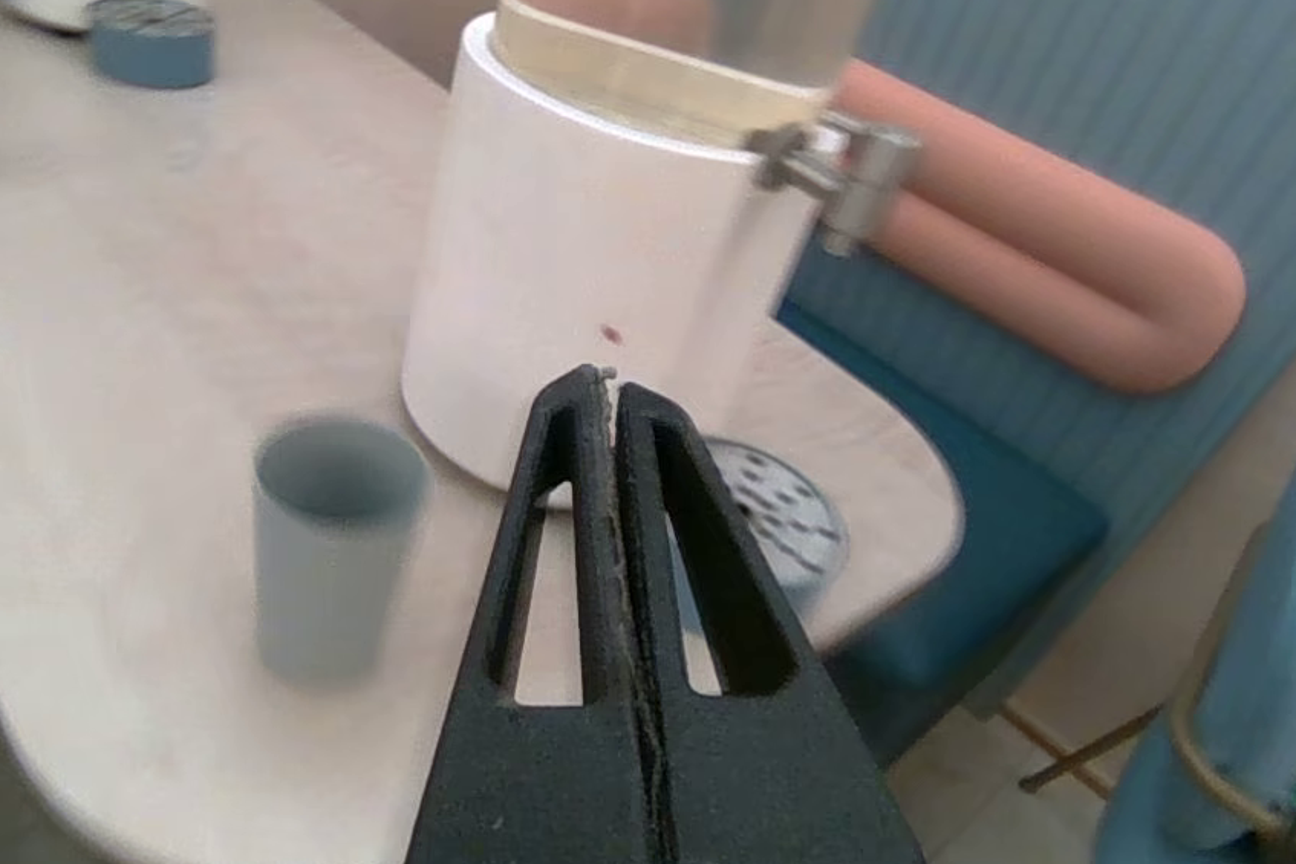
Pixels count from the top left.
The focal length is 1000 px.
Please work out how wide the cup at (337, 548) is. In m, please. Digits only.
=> 0.068
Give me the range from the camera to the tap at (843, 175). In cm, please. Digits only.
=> 47.8
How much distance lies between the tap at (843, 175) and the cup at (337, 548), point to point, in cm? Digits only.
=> 29.6
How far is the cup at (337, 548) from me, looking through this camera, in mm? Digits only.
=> 413
